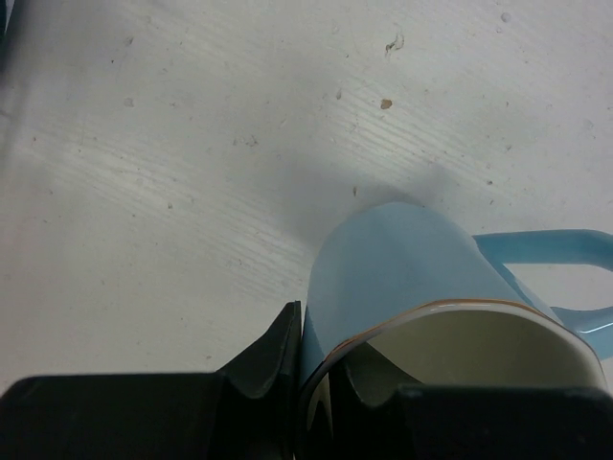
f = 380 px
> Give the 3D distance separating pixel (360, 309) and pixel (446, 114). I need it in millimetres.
Approx. 128 mm.
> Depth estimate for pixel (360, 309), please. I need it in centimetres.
Approx. 10.7 cm.
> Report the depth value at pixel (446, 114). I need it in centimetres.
Approx. 19.0 cm.
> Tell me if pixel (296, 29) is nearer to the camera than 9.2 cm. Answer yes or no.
No.
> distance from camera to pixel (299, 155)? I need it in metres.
Approx. 0.197 m.
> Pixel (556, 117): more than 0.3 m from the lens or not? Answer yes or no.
No.
